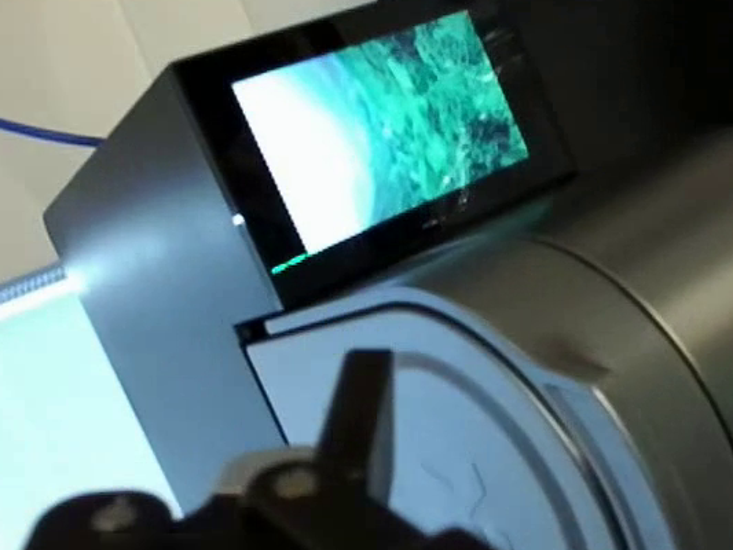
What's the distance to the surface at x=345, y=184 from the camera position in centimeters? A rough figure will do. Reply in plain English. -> I'd say 32 cm.
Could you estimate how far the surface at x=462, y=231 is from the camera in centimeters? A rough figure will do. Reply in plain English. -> That's 34 cm.
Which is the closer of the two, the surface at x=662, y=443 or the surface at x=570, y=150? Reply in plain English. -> The surface at x=662, y=443 is nearer.
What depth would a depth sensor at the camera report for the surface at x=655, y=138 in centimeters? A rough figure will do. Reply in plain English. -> Close to 39 cm.
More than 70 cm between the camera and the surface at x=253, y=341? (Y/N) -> N
